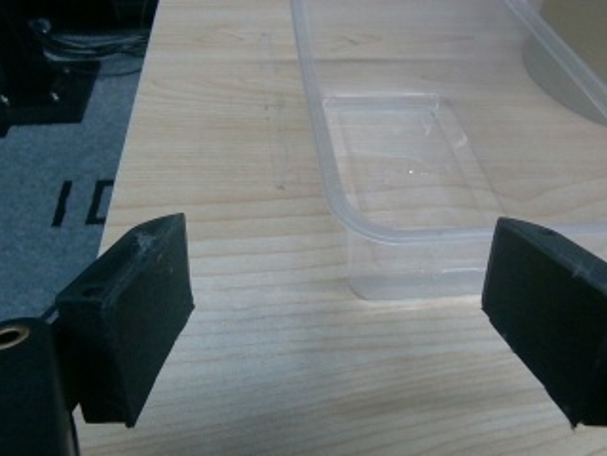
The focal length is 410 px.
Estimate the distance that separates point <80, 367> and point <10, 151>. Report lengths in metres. 1.247
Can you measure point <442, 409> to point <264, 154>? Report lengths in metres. 0.145
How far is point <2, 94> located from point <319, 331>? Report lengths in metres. 1.429
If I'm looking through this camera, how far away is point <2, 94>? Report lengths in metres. 1.186
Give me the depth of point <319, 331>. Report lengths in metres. 0.159
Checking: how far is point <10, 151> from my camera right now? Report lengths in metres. 1.053
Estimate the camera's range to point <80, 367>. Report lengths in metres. 0.066
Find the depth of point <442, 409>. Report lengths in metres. 0.143
